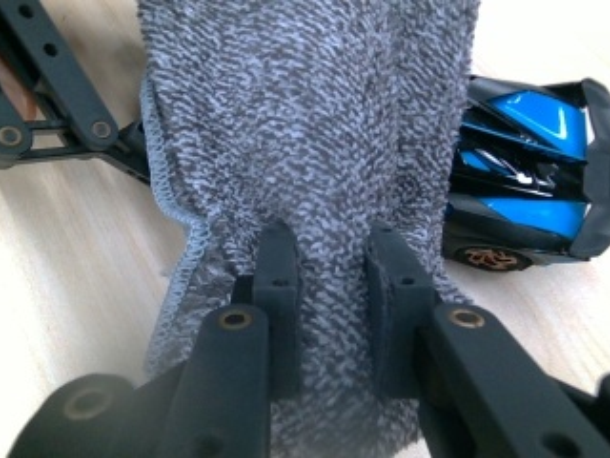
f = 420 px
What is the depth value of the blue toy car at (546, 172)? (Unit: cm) ~13.6 cm
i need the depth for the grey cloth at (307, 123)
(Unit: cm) ~9.4 cm
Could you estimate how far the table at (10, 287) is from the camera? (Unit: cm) ~14.3 cm
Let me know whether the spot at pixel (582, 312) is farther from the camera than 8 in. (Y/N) N
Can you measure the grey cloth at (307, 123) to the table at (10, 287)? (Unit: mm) ~125 mm
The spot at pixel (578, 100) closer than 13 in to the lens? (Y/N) Y
